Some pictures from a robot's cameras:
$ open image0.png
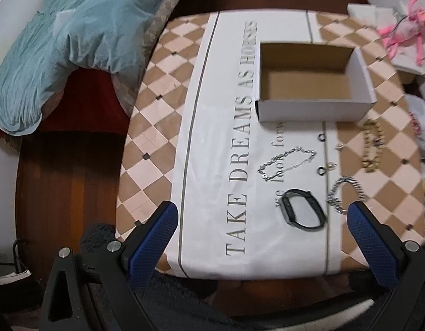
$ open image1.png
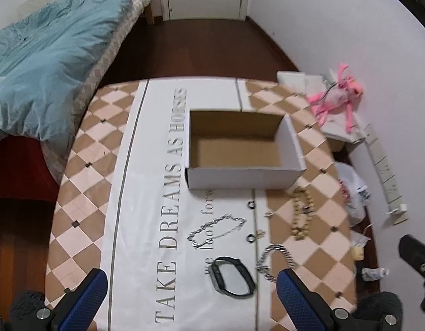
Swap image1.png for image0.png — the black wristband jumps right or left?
right
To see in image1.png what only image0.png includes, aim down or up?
down
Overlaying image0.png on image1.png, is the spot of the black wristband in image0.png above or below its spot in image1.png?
above
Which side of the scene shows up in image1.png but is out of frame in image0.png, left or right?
right
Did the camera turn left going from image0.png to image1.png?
no
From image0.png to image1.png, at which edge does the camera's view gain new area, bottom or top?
top
